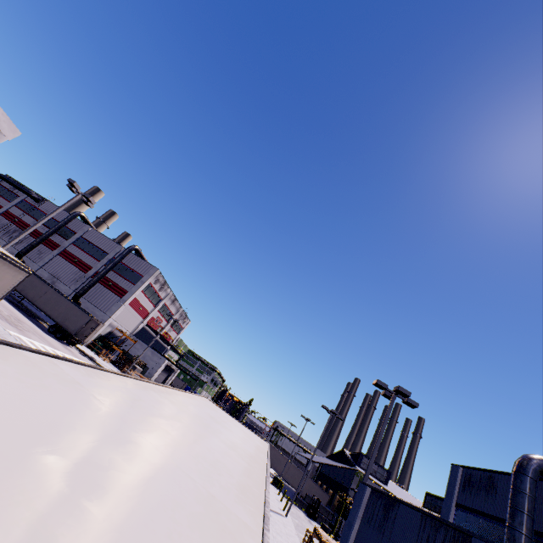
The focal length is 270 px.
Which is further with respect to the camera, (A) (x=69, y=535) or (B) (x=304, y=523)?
(B) (x=304, y=523)

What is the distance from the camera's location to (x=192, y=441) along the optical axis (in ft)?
10.9

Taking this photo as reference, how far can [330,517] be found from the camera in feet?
119

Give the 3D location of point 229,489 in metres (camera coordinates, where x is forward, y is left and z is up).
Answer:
(2.64, 0.41, -2.12)

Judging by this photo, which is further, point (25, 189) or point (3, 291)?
point (25, 189)

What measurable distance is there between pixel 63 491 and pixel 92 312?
47.5 metres

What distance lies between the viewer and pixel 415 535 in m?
8.14

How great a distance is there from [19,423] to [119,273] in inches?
1924

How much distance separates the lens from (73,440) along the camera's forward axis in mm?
1656

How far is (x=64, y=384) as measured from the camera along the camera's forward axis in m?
2.37

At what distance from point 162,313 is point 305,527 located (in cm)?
4006

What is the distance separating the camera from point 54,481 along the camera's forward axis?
4.09 ft

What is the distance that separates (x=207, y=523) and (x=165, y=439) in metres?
1.18

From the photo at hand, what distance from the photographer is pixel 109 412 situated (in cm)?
246

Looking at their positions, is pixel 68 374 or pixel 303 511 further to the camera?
pixel 303 511

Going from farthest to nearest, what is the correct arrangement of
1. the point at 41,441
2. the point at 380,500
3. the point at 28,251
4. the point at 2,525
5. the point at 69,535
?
the point at 28,251 > the point at 380,500 > the point at 41,441 > the point at 69,535 > the point at 2,525

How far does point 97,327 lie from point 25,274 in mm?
24600

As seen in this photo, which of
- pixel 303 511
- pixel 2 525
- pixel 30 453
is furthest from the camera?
pixel 303 511

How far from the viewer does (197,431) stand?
400cm

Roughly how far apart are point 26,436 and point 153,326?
53.1 metres

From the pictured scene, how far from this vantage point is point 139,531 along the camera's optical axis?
1.31m

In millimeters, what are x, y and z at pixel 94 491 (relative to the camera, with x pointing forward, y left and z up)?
(1359, 886, -1102)

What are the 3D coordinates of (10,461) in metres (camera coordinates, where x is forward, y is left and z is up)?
(1.19, 1.14, -0.83)
